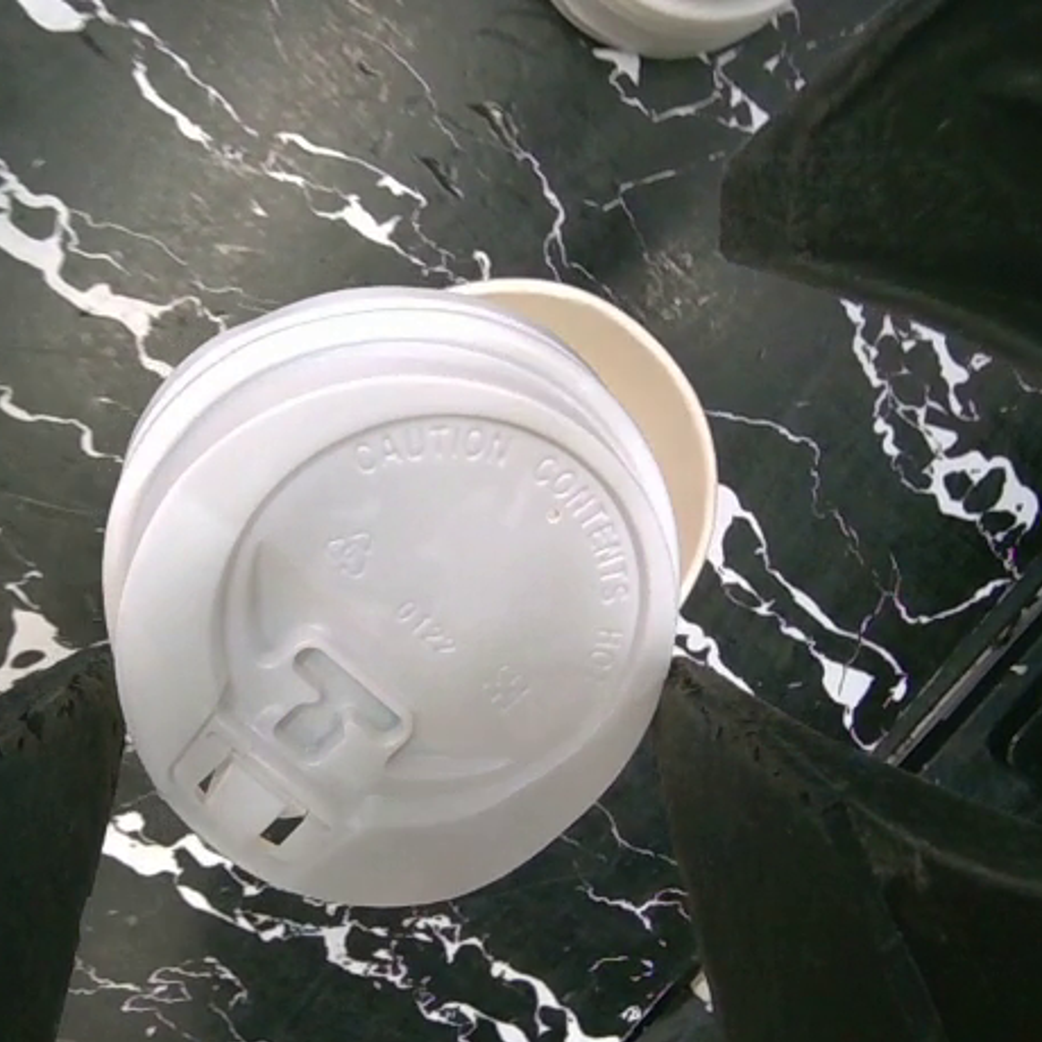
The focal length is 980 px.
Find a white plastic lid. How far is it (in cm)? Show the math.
Location: (399, 594)
Opposite edges: (399, 288), (424, 901)
Span in the image = sqrt((424 - 399)**2 + (901 - 288)**2) = 614 px
Physical span ~ 8.8 cm
Distance = focal length * physical span / span in the image = 980 * 8.8 / 614 = 14.0 cm
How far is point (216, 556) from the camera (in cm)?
12.2
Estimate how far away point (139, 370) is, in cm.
27.4
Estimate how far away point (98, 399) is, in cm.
27.4
